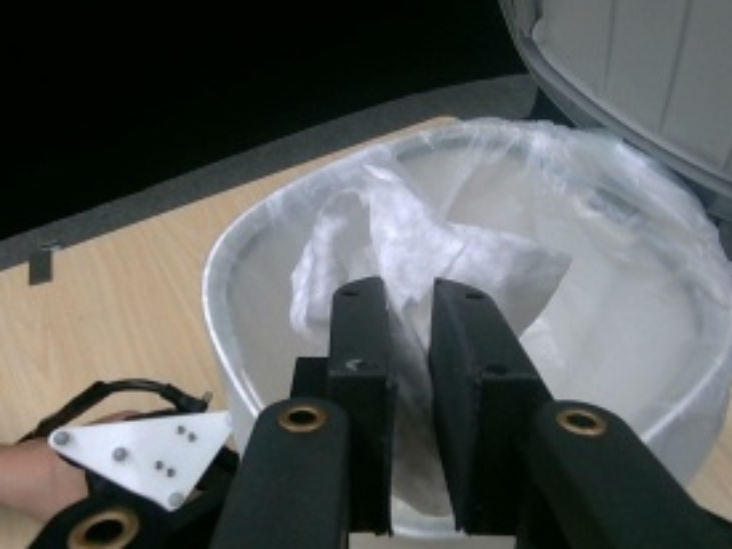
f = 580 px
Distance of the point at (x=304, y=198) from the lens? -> 280 mm
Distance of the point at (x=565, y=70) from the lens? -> 290 mm
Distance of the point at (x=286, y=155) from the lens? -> 1623 mm
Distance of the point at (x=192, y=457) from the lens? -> 299 mm
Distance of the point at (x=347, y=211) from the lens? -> 164 mm
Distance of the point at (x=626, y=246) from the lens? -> 279 mm
